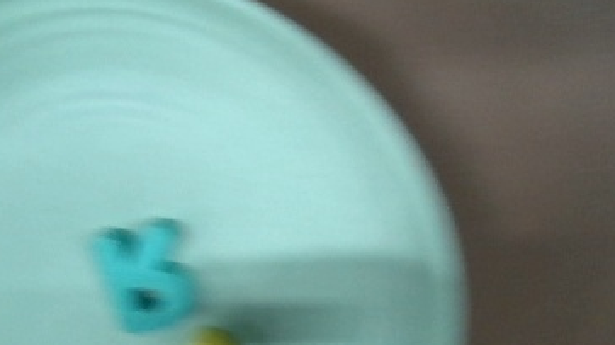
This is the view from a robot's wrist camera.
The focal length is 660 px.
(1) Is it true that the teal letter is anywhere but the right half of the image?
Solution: yes
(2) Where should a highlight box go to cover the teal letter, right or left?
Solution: left
